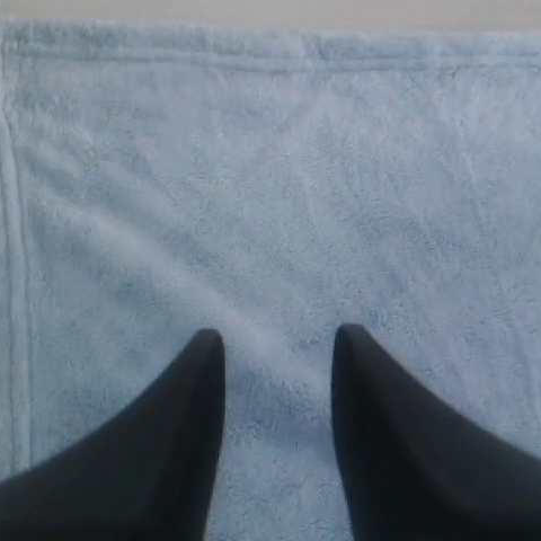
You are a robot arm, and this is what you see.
How far is the towel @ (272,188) from where the fingertips are? Tell me briefly.
Answer:
About 6.7 in.
